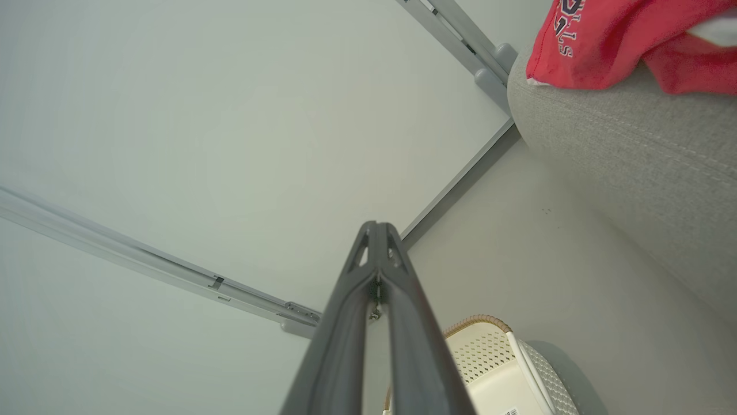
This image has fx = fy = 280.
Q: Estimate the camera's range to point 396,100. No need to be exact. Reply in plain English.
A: Along the camera's viewing axis, point 396,100 is 0.70 m out.
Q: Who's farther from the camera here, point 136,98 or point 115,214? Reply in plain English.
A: Of the pair point 136,98 and point 115,214, the one farther out is point 115,214.
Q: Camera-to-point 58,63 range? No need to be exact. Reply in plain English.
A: Point 58,63 lies at roughly 0.60 m from the camera.
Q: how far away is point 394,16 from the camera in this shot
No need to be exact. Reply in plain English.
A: In this image, the depth of point 394,16 is roughly 0.61 m.
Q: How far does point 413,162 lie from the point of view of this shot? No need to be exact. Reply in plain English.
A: In this image, the depth of point 413,162 is roughly 0.79 m.
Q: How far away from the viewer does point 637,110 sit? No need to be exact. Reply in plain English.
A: The distance between the camera and point 637,110 comes out to 0.21 m.
